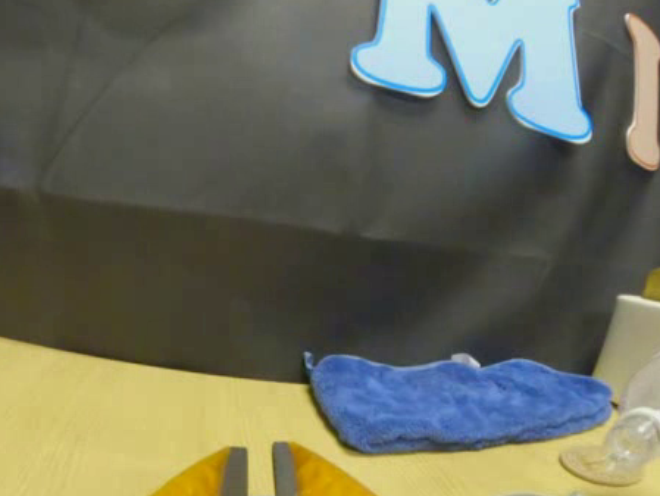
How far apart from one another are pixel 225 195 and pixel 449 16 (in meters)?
0.386

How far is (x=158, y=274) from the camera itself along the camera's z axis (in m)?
0.445

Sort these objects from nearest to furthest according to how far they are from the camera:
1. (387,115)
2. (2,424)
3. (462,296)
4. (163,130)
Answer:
(2,424)
(163,130)
(387,115)
(462,296)

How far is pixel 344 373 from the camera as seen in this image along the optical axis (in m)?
0.464

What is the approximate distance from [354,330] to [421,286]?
3.77 inches

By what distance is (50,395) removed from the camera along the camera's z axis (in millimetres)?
319

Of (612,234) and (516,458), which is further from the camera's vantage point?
(612,234)

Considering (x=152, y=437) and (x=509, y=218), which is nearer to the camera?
(x=152, y=437)

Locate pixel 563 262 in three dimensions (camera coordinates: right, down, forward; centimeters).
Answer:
(33.0, 2.4, 60.1)

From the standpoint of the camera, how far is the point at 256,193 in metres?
0.465

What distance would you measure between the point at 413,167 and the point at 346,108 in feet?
0.348

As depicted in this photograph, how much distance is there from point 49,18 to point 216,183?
278 mm

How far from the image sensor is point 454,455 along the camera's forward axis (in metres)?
0.364

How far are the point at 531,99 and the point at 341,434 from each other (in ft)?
1.689

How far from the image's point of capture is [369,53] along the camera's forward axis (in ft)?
1.618

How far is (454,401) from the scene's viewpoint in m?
0.442

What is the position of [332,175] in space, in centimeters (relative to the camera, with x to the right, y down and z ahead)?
(0.4, -8.6, 48.9)

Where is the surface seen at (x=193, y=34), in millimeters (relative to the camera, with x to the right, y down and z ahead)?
(-136, -256, 431)

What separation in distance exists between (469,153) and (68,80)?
45.8 cm

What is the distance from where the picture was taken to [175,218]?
0.443 metres

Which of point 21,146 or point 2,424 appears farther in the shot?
point 21,146

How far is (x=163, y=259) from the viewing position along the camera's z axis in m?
0.445

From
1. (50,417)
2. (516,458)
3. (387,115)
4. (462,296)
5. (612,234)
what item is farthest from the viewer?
(612,234)
